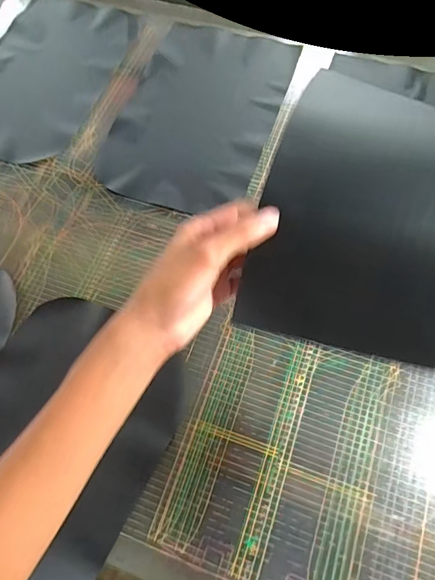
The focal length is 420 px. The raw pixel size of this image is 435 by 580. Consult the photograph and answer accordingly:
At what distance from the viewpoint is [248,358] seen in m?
0.679

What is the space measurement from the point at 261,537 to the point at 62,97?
0.953 m

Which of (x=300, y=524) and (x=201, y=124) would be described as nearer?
(x=300, y=524)

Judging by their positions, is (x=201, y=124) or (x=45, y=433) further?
(x=201, y=124)

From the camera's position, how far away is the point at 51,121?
0.917m

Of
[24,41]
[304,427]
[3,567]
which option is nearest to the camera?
[3,567]

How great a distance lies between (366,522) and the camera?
0.576 metres

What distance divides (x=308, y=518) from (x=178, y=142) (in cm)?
74.7

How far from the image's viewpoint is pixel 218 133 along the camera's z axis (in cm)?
93.5

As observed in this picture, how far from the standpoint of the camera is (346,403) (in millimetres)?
639

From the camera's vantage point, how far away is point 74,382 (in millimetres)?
298

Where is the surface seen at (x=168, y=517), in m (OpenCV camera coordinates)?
(-0.069, 0.323, 0.591)

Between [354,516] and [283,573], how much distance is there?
12.3 centimetres

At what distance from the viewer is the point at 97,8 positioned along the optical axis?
43.57 inches

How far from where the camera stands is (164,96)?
945 mm

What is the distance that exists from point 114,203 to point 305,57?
569mm

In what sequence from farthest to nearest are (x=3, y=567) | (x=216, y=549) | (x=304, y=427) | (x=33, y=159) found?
(x=33, y=159)
(x=304, y=427)
(x=216, y=549)
(x=3, y=567)

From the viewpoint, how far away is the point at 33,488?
290mm

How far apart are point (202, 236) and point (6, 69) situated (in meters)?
0.970

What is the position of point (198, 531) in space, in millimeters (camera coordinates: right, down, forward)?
(-27, 337, 583)

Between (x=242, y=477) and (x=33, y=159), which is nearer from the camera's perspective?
(x=242, y=477)

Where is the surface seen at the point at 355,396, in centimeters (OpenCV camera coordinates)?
(21.2, 16.3, 64.2)

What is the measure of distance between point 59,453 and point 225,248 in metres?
0.187
